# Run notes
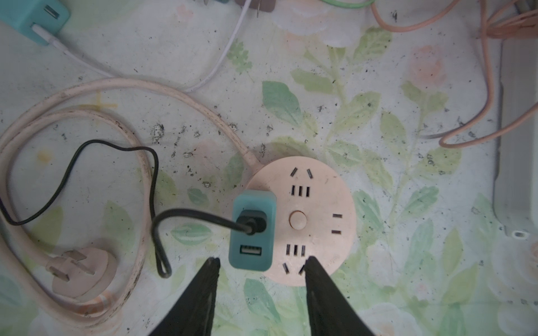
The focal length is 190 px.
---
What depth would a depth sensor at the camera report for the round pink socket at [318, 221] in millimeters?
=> 156mm
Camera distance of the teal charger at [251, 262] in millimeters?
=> 108mm
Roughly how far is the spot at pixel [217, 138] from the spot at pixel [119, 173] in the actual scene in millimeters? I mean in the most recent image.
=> 95mm
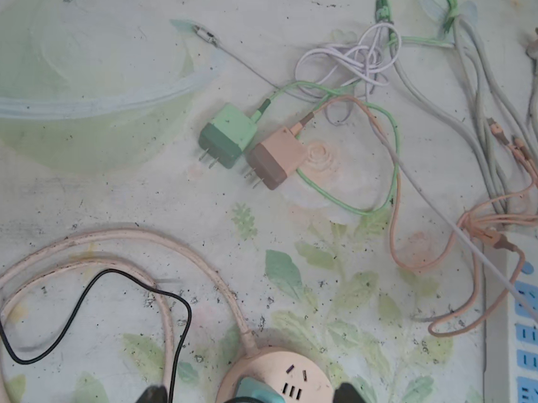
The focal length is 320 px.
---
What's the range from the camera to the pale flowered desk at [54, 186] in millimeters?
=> 269mm
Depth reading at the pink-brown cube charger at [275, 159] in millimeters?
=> 308mm
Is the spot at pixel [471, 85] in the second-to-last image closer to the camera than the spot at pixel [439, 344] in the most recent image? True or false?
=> True
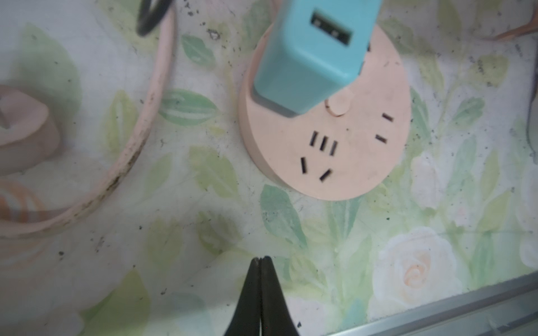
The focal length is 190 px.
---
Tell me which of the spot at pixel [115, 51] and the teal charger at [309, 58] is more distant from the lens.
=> The spot at pixel [115, 51]
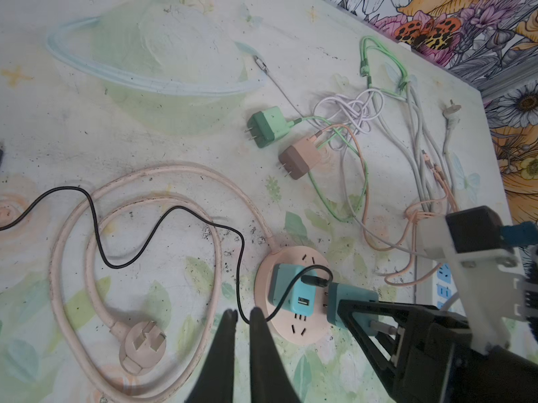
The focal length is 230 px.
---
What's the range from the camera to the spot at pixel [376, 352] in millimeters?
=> 210mm
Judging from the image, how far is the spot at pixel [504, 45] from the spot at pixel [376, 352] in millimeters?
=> 805mm
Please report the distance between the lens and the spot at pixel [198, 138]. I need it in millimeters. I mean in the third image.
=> 114mm
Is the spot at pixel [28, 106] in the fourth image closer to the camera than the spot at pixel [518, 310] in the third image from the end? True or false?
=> True
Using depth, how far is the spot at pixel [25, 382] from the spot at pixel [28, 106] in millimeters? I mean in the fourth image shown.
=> 233mm
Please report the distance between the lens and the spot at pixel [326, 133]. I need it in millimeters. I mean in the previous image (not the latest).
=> 101mm
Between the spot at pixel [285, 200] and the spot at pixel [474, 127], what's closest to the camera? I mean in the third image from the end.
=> The spot at pixel [285, 200]
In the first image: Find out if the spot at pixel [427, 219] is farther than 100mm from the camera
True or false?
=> True
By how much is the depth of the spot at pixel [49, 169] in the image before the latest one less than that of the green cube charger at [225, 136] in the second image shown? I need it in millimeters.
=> 204mm
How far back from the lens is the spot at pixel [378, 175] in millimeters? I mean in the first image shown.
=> 193mm
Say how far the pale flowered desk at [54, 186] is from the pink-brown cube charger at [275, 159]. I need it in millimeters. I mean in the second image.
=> 198mm
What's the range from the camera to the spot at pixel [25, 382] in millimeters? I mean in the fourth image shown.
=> 166mm
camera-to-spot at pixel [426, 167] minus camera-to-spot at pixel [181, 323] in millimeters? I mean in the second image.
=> 130mm
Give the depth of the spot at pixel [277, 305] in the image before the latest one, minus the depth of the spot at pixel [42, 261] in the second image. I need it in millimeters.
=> -184mm
